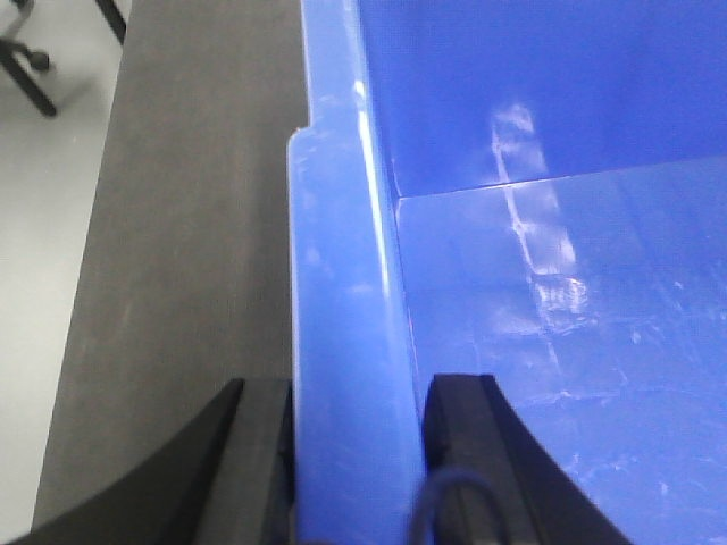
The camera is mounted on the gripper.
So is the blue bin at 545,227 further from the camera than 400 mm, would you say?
No

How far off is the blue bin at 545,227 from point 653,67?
93 mm

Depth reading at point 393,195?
336 mm

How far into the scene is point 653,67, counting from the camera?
258 mm

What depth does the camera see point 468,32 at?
235 mm

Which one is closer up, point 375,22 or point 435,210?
Point 375,22

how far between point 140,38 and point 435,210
541 mm

